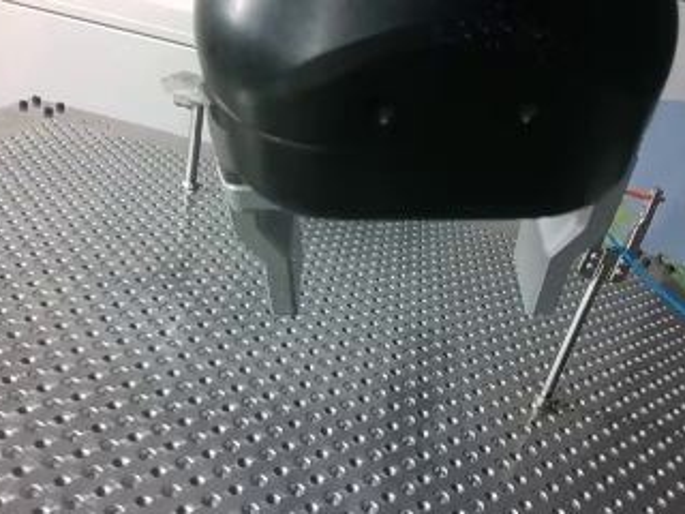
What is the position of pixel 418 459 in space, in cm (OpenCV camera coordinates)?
(4.5, 12.0, 38.2)

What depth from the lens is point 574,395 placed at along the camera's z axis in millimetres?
482

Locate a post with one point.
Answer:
[581,309]

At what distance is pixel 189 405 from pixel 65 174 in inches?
14.06

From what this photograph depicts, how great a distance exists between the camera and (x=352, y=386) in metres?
0.434

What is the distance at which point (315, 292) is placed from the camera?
539 millimetres

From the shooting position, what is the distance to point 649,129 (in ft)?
3.803

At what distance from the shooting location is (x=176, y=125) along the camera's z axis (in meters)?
1.285

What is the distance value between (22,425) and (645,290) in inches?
24.52

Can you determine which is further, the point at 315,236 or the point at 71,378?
the point at 315,236

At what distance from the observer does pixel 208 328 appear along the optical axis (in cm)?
45.6

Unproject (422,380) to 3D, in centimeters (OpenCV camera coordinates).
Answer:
(5.7, 8.8, 46.1)

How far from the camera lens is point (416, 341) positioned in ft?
1.643

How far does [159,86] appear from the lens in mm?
1263

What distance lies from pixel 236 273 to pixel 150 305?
0.089 meters

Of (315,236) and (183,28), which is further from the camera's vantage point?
(183,28)

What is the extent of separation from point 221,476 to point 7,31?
1212mm

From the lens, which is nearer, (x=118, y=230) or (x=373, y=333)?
(x=373, y=333)
